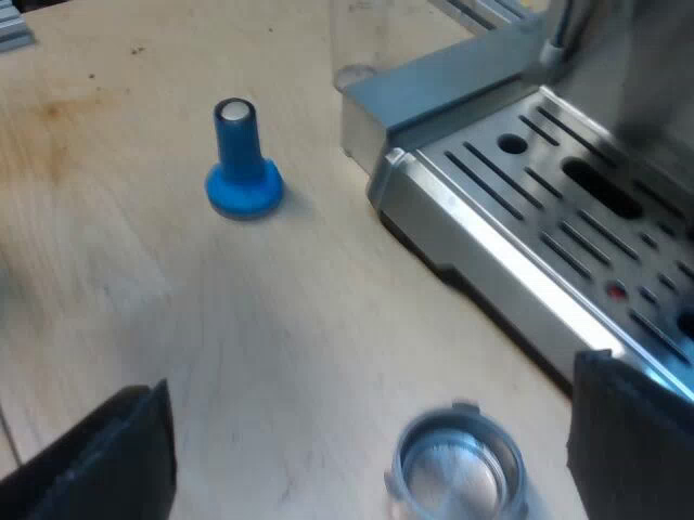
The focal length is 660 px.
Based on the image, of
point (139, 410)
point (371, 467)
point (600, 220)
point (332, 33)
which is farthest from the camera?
point (332, 33)

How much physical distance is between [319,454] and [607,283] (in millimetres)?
173

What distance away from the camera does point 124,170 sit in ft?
1.507

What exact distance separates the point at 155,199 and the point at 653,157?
316 millimetres

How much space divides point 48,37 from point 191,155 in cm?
19.4

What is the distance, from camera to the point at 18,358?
1.191ft

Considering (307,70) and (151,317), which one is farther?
(307,70)

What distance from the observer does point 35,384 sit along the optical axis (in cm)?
35.3

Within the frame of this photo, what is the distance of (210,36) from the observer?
0.567 meters

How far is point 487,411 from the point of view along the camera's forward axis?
1.171ft

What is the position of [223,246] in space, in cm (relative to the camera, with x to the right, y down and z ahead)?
(-8.4, -1.6, 42.2)

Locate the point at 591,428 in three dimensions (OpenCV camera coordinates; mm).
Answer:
(35, 24, 101)

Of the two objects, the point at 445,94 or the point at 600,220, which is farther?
the point at 445,94

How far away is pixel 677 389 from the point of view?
1.006ft

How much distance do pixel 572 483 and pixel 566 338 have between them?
7.2cm

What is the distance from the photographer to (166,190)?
0.450 meters

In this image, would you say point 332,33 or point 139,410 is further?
point 332,33

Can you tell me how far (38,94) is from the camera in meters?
0.506

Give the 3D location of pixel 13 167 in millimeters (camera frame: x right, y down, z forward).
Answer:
(-234, -71, 455)

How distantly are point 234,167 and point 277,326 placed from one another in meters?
0.106

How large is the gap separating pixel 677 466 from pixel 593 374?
0.023 metres

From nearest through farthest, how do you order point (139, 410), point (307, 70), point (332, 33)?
point (139, 410), point (332, 33), point (307, 70)

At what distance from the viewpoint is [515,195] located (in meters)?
0.383
